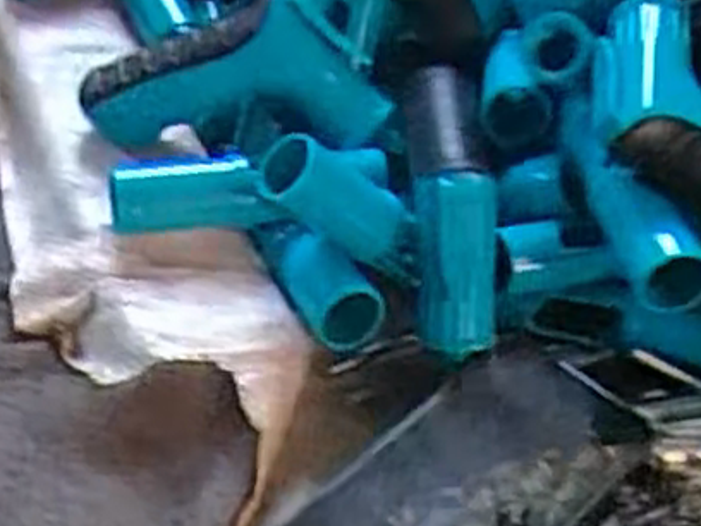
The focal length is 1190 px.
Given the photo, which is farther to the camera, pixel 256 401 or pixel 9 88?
pixel 9 88

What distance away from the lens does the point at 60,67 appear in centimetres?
57.9

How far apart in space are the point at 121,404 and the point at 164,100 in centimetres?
14.5

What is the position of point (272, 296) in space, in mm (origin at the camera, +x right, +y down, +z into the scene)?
(-33, 14, 499)

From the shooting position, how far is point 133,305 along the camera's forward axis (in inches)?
18.92

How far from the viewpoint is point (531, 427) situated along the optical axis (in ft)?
1.574

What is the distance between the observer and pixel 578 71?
1.667 ft

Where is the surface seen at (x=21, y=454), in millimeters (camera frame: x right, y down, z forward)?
(-129, 75, 459)

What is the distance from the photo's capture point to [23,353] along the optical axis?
1.620ft

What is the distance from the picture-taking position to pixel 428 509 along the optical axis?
0.455m

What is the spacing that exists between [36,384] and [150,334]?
2.10 inches

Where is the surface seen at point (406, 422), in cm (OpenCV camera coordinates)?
(2.1, 6.4, 48.3)

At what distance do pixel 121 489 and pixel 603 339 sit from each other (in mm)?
214

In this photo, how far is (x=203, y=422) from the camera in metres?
0.473

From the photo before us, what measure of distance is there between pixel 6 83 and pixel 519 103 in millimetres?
271

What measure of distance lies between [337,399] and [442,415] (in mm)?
56

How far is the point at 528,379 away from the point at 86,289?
0.607ft

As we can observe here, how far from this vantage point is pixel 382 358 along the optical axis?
539 mm

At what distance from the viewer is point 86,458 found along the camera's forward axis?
0.462 meters
